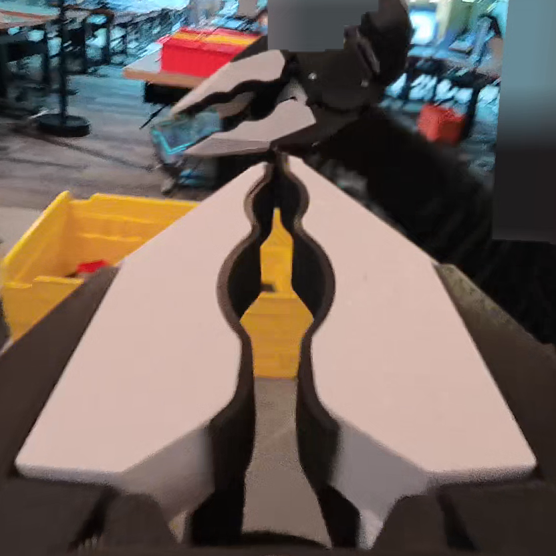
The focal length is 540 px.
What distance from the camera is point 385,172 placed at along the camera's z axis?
0.467 metres

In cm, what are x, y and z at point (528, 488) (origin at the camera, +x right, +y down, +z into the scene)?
(2.9, 2.3, 6.5)

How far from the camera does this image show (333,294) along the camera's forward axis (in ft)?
0.298

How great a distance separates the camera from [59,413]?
0.072 meters

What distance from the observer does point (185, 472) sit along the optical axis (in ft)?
0.233

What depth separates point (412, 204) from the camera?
474 mm

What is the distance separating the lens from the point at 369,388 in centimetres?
7.5

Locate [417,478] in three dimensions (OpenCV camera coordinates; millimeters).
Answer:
(16, 23, 66)

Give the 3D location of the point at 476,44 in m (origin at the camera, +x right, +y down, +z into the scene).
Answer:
(1.813, -2.148, 4.673)

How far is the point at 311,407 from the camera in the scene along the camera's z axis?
0.241 feet

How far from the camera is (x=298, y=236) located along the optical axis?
104 millimetres

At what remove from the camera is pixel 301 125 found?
397mm
